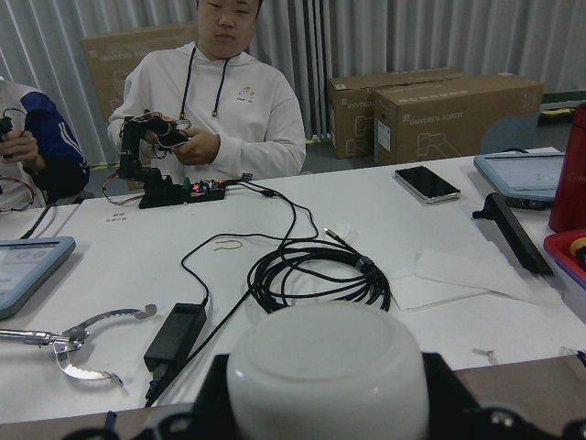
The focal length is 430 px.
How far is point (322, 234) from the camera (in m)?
0.821
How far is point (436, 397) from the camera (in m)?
0.133
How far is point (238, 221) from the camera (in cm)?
89.3
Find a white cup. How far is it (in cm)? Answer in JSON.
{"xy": [328, 370], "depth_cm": 11.1}
